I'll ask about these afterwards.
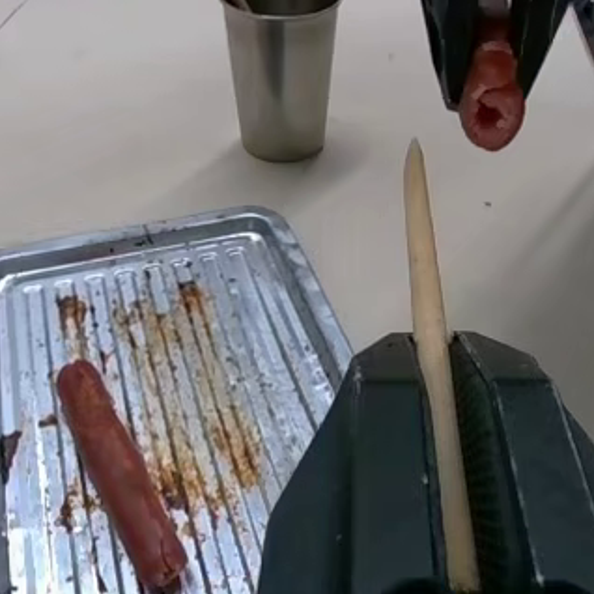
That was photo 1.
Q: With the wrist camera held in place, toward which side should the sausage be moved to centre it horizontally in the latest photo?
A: right
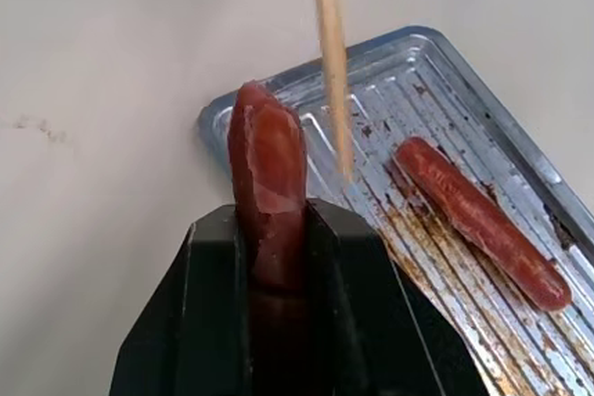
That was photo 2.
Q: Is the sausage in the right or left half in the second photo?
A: right
